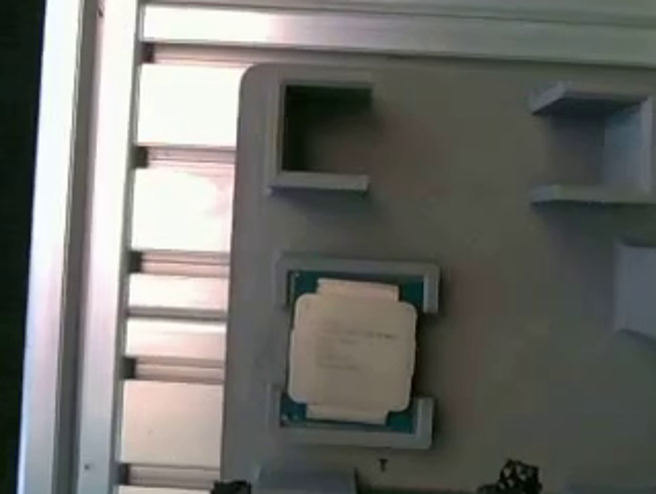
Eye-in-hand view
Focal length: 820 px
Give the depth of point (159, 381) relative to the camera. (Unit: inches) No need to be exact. 12
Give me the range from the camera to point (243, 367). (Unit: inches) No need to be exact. 12
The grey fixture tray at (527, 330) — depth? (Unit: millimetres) 302
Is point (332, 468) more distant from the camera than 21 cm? yes
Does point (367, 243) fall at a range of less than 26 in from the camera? yes
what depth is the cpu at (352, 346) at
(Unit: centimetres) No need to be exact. 29
